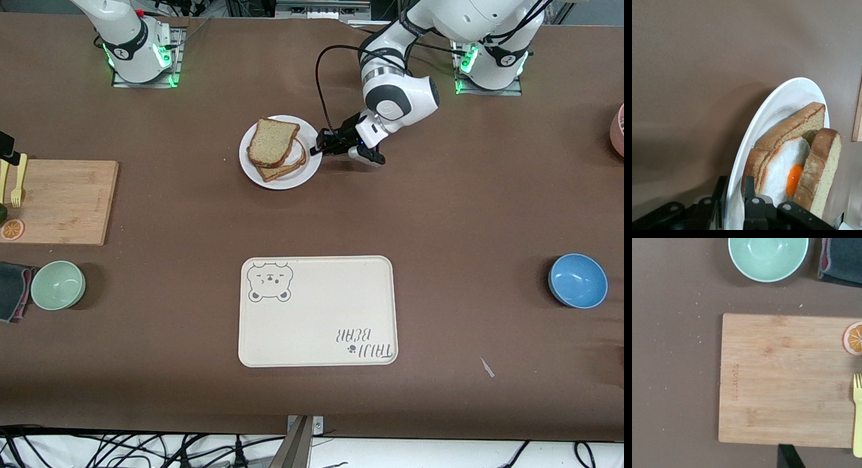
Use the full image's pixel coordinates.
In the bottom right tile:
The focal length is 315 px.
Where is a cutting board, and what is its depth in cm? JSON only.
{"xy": [795, 376], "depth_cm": 54.6}
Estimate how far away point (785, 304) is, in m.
0.539
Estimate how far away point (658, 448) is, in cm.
60.5
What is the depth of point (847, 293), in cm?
52.9
